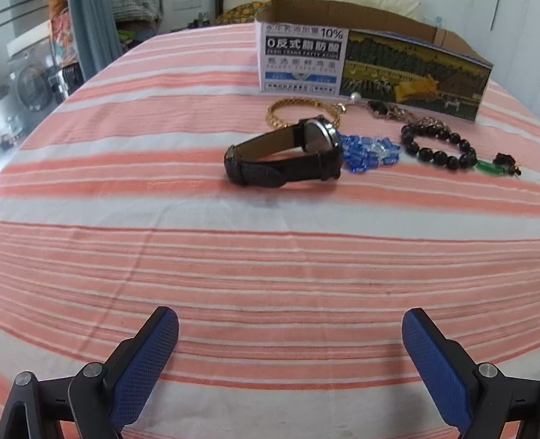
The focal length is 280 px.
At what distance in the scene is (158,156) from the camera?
0.20m

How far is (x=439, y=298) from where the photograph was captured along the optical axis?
0.407 feet

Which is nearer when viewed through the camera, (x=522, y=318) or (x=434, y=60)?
(x=522, y=318)

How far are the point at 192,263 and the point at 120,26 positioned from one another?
241.9 cm

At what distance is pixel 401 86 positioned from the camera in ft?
0.87

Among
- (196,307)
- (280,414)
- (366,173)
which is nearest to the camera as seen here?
(280,414)

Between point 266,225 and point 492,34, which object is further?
point 492,34

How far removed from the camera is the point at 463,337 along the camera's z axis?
10.8 centimetres

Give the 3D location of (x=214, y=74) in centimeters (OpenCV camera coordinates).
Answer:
(-7.3, -18.7, 32.7)

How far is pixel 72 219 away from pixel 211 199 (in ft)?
0.34

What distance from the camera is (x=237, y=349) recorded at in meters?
0.11

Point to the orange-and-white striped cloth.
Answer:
(291, 248)

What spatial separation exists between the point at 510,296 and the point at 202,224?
19.2cm

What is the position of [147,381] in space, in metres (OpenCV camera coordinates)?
(-0.043, 0.055, 0.079)

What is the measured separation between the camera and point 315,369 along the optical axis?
0.341 feet

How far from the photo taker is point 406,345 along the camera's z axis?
100 mm

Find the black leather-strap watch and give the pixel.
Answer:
[286, 154]

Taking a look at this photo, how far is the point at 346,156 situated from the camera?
0.647 feet
